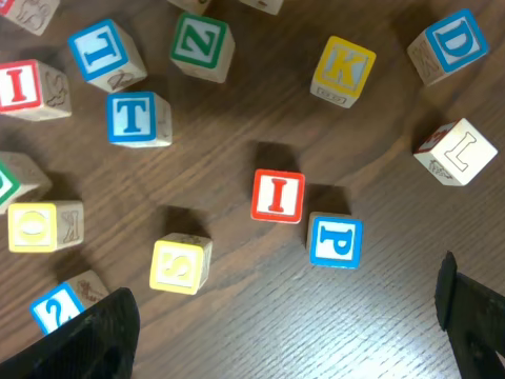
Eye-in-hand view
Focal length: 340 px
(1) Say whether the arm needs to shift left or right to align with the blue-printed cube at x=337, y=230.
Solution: Right.
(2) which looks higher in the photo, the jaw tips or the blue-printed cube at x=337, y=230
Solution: The blue-printed cube at x=337, y=230.
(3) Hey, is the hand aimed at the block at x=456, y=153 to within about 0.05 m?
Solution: Nope.
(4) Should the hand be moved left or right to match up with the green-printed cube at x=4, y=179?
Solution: Left.
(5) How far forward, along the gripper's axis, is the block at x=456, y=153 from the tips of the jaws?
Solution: 0.125 m.
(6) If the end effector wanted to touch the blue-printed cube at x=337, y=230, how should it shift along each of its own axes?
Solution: Right: 0.034 m, down: 0.038 m, forward: 0.107 m.
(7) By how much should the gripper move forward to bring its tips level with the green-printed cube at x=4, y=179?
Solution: 0.119 m.
